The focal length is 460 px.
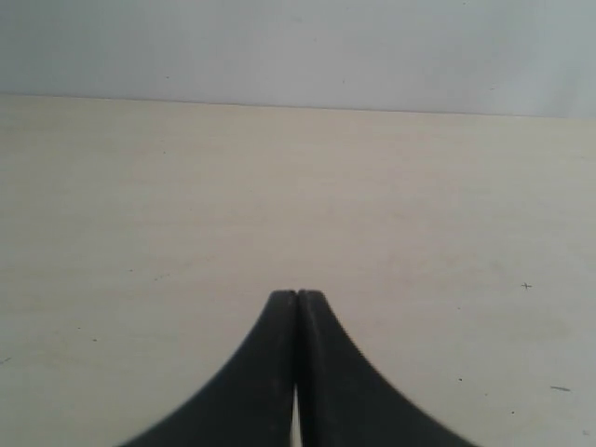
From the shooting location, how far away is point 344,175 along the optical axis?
54.1 cm

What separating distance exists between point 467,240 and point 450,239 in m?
0.02

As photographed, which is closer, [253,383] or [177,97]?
[253,383]

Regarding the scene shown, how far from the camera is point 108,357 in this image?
0.31 metres

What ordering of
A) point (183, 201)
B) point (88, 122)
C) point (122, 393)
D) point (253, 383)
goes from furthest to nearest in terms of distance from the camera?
point (88, 122) > point (183, 201) > point (122, 393) > point (253, 383)

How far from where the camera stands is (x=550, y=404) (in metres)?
0.32

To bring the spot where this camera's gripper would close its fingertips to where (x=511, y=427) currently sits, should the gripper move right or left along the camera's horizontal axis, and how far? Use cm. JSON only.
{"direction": "right", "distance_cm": 13.7}

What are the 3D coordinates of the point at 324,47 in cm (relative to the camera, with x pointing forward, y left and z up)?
(65.4, -4.0, 22.2)

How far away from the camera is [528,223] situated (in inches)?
19.62

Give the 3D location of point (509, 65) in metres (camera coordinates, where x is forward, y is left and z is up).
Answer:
(0.719, -0.332, 0.213)

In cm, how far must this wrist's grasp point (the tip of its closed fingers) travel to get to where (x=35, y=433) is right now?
23.0

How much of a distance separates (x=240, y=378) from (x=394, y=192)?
0.46m

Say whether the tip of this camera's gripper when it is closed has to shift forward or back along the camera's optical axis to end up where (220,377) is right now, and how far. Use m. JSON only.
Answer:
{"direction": "back", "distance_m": 0.043}

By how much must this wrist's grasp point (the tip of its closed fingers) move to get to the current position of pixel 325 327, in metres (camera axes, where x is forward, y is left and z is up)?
(-0.024, -0.004, 0.006)

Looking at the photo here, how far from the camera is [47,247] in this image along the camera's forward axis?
388 mm

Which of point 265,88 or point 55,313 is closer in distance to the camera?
point 55,313

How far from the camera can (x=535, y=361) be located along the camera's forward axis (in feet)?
1.14

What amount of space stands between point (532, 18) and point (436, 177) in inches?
12.57

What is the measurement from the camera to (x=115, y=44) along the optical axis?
60.6 centimetres

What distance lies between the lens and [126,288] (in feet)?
1.18

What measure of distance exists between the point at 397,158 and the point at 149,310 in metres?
0.37

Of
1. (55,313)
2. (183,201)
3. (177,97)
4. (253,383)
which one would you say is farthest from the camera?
(177,97)

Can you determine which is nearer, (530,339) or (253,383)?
(253,383)

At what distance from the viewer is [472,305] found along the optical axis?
38.7cm

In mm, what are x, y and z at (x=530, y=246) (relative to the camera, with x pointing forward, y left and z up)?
(465, -235, -44)

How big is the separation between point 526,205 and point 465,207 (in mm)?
78

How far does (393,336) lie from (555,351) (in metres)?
0.13
